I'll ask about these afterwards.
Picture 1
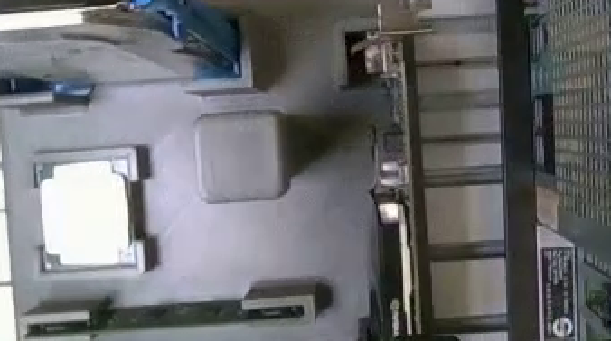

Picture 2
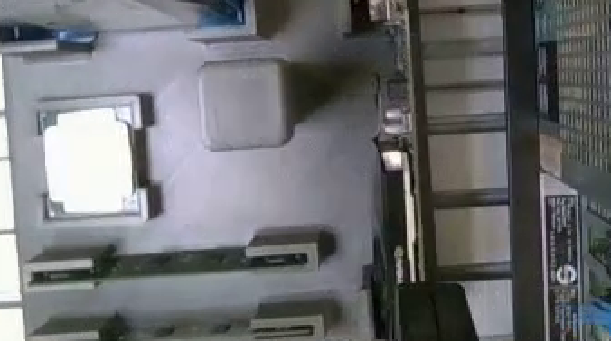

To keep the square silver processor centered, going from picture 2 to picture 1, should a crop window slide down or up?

Down

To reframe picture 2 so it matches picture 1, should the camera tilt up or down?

Up

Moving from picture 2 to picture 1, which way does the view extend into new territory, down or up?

Up

